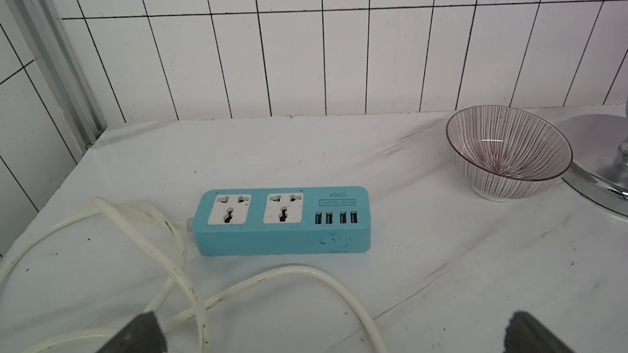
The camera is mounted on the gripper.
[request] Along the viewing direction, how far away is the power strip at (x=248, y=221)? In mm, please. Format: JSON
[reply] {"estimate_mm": 304}
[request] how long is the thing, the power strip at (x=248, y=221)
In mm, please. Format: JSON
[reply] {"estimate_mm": 153}
